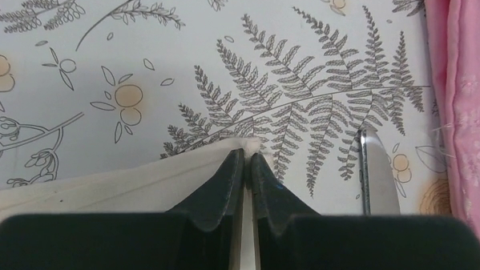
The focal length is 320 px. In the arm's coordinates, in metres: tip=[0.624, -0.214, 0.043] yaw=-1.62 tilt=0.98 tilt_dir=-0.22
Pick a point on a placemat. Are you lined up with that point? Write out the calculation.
Placemat: pixel (473, 87)
Going straight down, the gripper lands at: (241, 159)
Offset right in the image ≈ 0.125 m
Offset up in the image ≈ 0.040 m
Image right, in the arm's axes = (cos(yaw), sin(yaw)) = (cos(-1.62), sin(-1.62)) = (-0.049, -0.999)
Image up, in the arm's axes = (-sin(yaw), cos(yaw)) = (0.999, -0.049)
Move = offset right × image right + offset up × image up = 0.125 × (-0.049, -0.999) + 0.040 × (0.999, -0.049) = (0.034, -0.127) m
Goal = tip + move = (0.624, -0.214) + (0.034, -0.127) = (0.658, -0.341) m
Length of the move = √(0.034² + (-0.127)²) = 0.131 m
Lined up (within 0.02 m)? 0.131 ≥ 0.02, so no
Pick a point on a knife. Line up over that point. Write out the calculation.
Knife: pixel (377, 187)
Going straight down, the gripper lands at: (241, 159)
Offset right in the image ≈ 0.080 m
Offset up in the image ≈ -0.016 m
Image right, in the arm's axes = (cos(yaw), sin(yaw)) = (cos(-1.62), sin(-1.62)) = (-0.049, -0.999)
Image up, in the arm's axes = (-sin(yaw), cos(yaw)) = (0.999, -0.049)
Move = offset right × image right + offset up × image up = 0.080 × (-0.049, -0.999) + (-0.016) × (0.999, -0.049) = (-0.020, -0.079) m
Goal = tip + move = (0.624, -0.214) + (-0.020, -0.079) = (0.604, -0.293) m
Length of the move = √((-0.020)² + (-0.079)²) = 0.081 m
Lined up to begin with (within 0.02 m)? 0.081 ≥ 0.02, so no
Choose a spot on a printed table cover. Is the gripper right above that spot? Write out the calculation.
Printed table cover: pixel (160, 23)
Going straight down, the gripper lands at: (241, 159)
Offset right in the image ≈ -0.042 m
Offset up in the image ≈ 0.067 m
Image right, in the arm's axes = (cos(yaw), sin(yaw)) = (cos(-1.62), sin(-1.62)) = (-0.049, -0.999)
Image up, in the arm's axes = (-sin(yaw), cos(yaw)) = (0.999, -0.049)
Move = offset right × image right + offset up × image up = -0.042 × (-0.049, -0.999) + 0.067 × (0.999, -0.049) = (0.069, 0.039) m
Goal = tip + move = (0.624, -0.214) + (0.069, 0.039) = (0.693, -0.175) m
Length of the move = √(0.069² + 0.039²) = 0.079 m
Lined up (within 0.02 m)? 0.079 ≥ 0.02, so no
